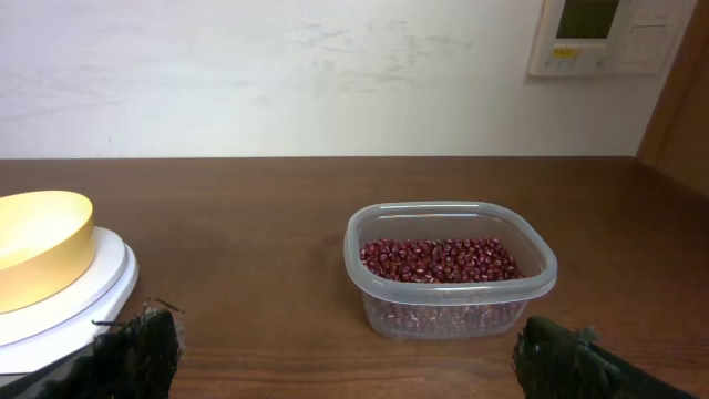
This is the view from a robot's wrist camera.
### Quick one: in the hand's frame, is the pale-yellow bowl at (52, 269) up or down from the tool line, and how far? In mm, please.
down 87

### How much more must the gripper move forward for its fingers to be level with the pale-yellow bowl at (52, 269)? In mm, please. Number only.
146

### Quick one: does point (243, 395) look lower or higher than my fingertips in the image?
lower

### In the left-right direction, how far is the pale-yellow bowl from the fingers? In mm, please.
left 224

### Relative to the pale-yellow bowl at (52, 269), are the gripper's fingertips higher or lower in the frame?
lower

